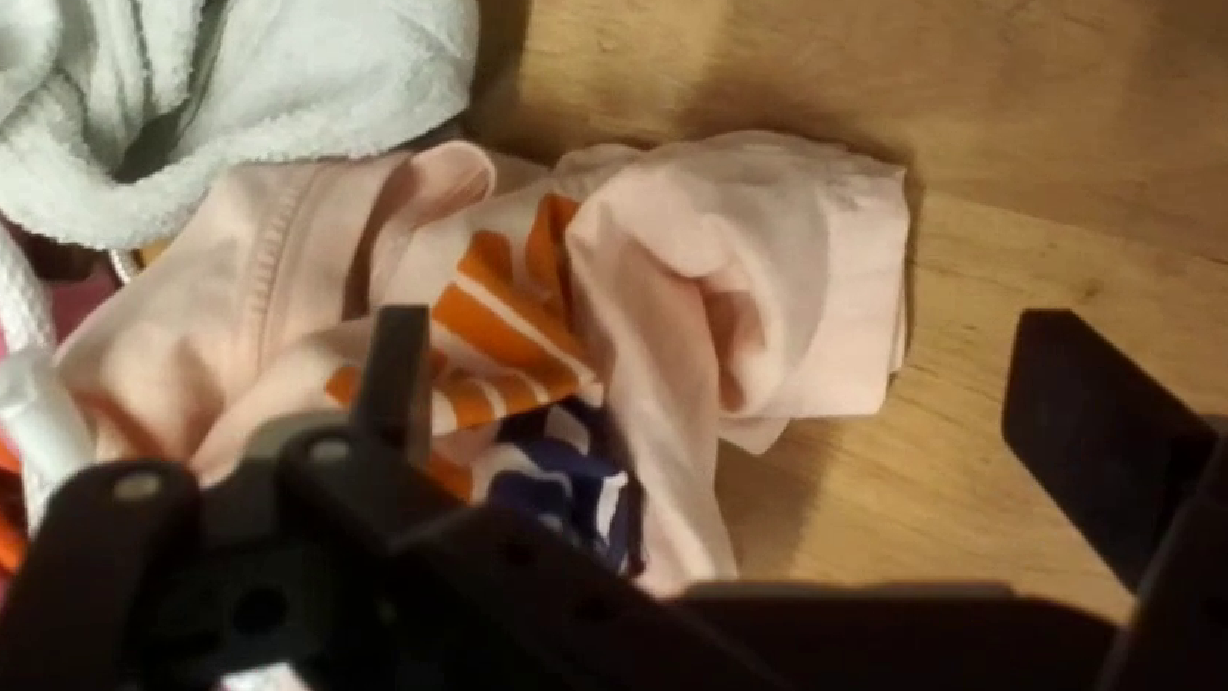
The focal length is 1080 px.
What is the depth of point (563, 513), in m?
0.207
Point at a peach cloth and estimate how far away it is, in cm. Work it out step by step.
Location: (668, 280)
Edges: (180, 233), (880, 402)
Span in the image = sqrt((880 - 180)^2 + (402 - 233)^2) = 720 px
True span: about 16.4 cm
Distance = focal length * true span / span in the image = 1080 * 16.4 / 720 = 24.6 cm
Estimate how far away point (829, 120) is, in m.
0.247
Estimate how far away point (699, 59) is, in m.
0.253
